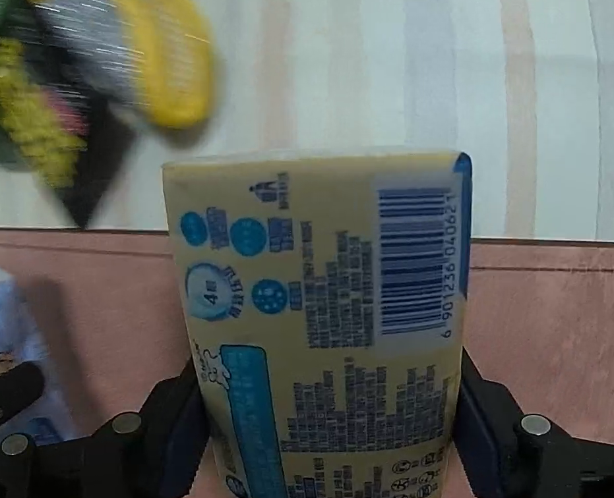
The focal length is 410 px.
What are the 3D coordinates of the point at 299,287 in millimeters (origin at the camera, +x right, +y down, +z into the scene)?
(-1, 8, 80)

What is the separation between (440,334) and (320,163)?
43 millimetres

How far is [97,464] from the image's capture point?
62 mm

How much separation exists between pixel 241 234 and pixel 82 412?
0.203 m

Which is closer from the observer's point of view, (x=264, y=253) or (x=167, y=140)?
(x=264, y=253)

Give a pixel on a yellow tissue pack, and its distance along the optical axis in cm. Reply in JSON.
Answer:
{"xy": [324, 292], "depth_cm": 8.0}

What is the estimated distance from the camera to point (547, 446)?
0.206 feet

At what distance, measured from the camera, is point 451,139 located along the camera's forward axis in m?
0.138

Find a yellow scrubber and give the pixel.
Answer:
(162, 55)

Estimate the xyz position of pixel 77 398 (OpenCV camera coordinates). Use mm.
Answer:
(-137, 89, 203)

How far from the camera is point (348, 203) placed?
0.244 feet

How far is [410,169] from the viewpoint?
7.2 centimetres

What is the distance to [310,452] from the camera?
0.302 ft

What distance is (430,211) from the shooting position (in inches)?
2.90

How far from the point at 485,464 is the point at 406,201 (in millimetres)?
57

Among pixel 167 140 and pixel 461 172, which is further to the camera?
pixel 167 140

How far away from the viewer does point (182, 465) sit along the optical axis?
7.5cm

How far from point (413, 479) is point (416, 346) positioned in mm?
42
